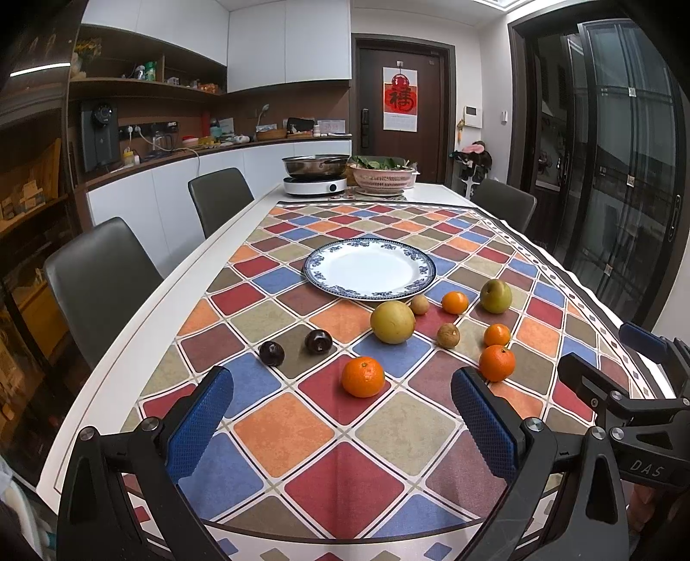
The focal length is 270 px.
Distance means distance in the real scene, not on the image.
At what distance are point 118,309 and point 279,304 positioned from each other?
1.995 ft

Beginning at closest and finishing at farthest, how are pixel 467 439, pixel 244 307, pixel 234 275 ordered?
pixel 467 439, pixel 244 307, pixel 234 275

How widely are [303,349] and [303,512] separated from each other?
17.9cm

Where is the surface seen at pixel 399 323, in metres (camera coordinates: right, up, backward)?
(0.061, -0.031, -0.276)

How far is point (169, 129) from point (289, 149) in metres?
0.973

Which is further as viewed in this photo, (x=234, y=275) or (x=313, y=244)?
(x=313, y=244)

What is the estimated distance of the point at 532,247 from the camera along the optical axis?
57.1cm

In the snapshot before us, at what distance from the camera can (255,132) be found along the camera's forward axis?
6.532ft

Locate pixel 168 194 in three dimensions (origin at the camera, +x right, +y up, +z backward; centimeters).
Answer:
(-82.9, 47.3, -100.8)

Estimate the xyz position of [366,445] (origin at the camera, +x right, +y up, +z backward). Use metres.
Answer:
(0.021, -0.127, -0.195)

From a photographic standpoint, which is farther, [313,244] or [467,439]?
[313,244]

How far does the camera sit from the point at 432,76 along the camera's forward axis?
1.822m

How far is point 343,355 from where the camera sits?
0.287 m

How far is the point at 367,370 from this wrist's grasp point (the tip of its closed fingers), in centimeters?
10.5

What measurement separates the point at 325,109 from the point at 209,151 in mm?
1138

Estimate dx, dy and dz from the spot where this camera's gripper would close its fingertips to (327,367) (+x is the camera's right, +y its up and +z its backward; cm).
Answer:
(-1.5, -4.3, -14.2)

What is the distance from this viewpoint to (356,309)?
14.02 inches

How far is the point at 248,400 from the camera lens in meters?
0.232

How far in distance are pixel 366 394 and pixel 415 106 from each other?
105.89 inches

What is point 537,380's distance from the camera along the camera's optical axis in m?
0.232

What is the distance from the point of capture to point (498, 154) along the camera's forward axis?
1.739 m

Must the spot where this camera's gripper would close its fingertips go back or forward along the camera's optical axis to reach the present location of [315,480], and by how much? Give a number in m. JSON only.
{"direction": "forward", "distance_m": 0.038}

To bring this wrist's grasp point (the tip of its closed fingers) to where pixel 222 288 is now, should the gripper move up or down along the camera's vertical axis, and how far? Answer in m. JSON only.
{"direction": "up", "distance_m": 0.044}

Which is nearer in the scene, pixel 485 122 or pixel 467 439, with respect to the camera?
pixel 467 439

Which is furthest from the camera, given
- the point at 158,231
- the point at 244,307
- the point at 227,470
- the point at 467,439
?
the point at 158,231

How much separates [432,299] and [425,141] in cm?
247.1

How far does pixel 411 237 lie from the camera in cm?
58.3
